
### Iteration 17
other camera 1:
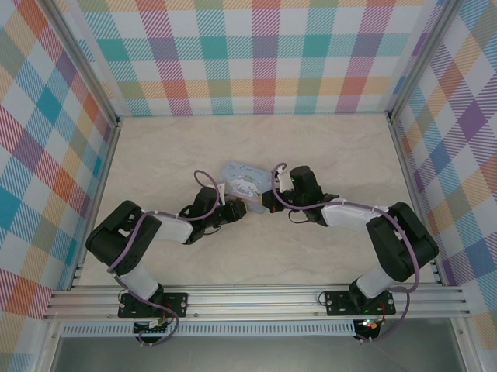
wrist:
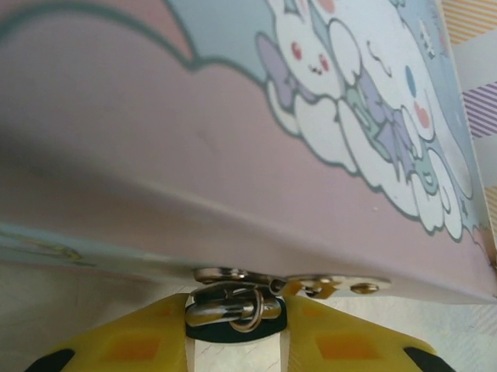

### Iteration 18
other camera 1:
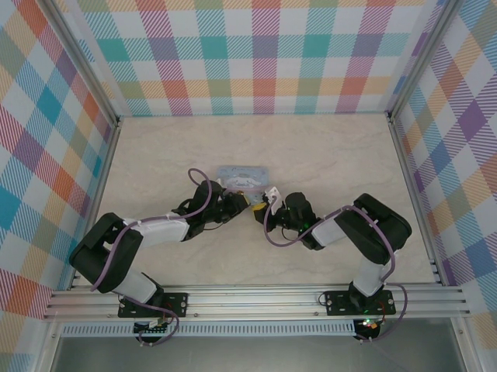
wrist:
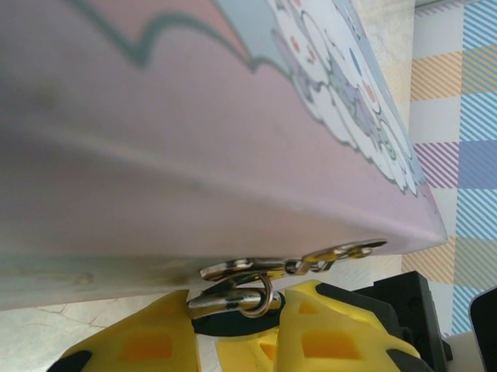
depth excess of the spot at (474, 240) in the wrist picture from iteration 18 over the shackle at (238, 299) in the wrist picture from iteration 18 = 526 millimetres
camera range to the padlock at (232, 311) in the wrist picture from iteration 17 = 76 millimetres
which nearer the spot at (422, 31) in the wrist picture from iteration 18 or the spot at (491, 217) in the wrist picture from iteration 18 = The spot at (491, 217) in the wrist picture from iteration 18
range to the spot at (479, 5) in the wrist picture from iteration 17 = 596 millimetres
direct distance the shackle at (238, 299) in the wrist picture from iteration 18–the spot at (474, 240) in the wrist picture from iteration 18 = 667 millimetres
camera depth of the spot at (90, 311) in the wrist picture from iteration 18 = 133 millimetres
